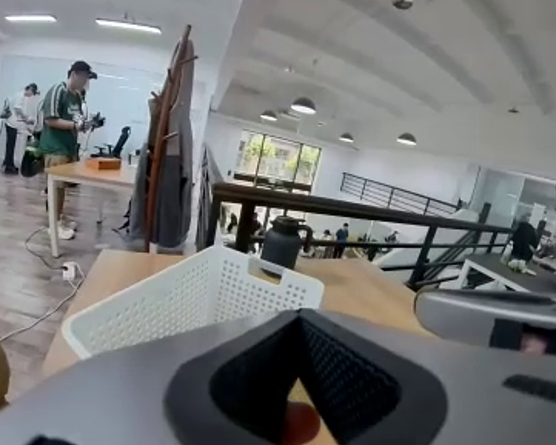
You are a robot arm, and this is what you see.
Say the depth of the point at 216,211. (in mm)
The point at 216,211 sits about 965 millimetres away.
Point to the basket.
188,297
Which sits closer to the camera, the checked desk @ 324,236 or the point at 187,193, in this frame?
I'd need a view that shows the checked desk, and this one doesn't.
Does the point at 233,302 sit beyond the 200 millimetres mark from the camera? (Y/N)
Y
